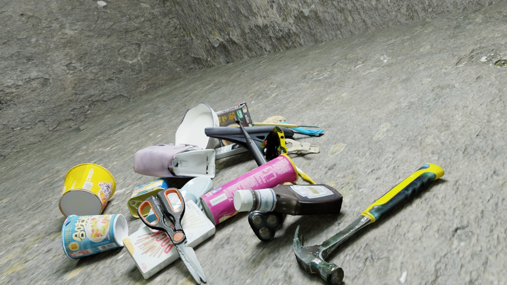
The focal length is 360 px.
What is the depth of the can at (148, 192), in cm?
92.7
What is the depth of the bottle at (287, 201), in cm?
64.0
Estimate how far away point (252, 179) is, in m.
0.748
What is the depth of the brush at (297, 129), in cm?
112.9
